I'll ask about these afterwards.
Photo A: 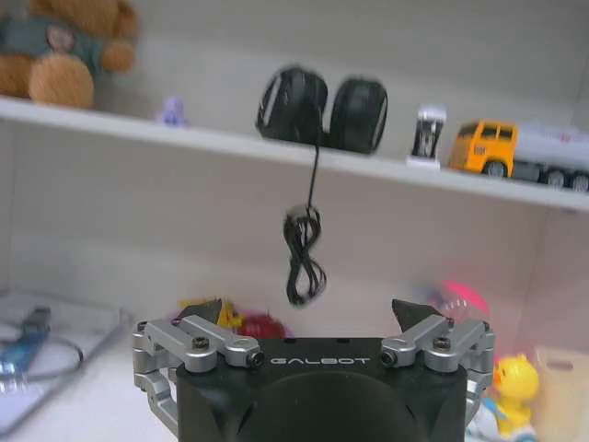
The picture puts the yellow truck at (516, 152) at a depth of 495 millimeters.
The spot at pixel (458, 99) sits 615 millimeters from the camera.
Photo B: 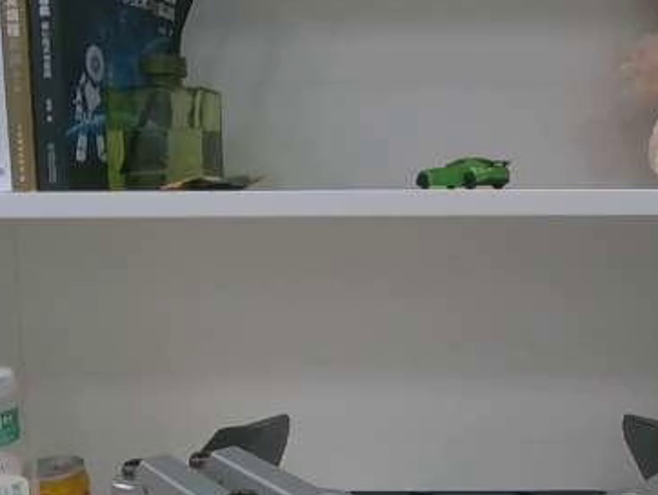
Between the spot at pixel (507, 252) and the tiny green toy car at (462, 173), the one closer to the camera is the tiny green toy car at (462, 173).
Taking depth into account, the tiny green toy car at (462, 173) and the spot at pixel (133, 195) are 243 millimeters apart.
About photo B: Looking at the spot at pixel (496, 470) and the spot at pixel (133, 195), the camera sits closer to the spot at pixel (133, 195).
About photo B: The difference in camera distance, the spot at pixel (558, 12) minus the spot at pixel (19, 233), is -112 millimeters.
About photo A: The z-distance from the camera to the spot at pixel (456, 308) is 588 millimeters.
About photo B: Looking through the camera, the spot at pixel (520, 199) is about 485 millimeters away.
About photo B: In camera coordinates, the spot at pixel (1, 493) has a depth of 583 millimeters.
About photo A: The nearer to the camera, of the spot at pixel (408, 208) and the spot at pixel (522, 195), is the spot at pixel (522, 195).
